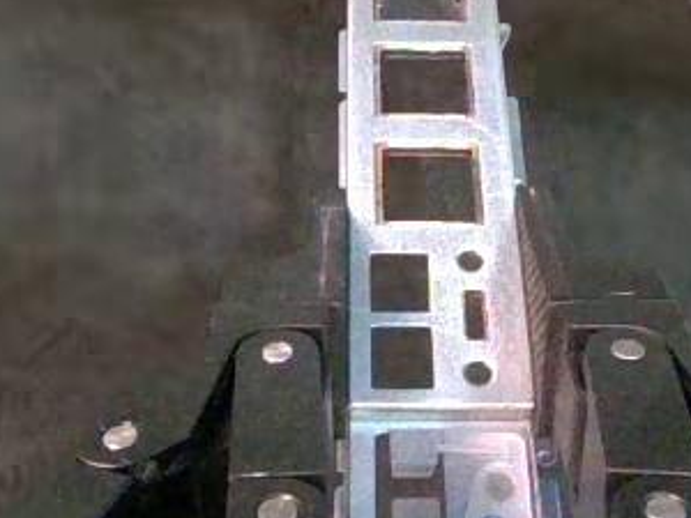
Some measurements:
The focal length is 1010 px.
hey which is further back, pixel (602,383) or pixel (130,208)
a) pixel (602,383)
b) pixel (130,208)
b
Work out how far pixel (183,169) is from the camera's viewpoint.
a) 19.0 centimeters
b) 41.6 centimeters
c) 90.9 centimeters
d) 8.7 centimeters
a
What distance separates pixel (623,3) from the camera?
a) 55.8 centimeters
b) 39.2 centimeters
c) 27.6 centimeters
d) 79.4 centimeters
c
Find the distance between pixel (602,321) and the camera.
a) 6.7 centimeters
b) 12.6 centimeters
b
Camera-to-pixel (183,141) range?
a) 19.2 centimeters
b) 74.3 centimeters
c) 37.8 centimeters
a
